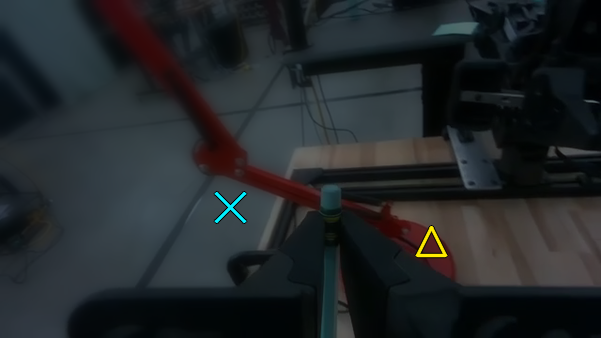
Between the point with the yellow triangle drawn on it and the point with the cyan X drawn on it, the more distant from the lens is the point with the cyan X drawn on it.
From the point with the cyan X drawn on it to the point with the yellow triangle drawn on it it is 1.648m.
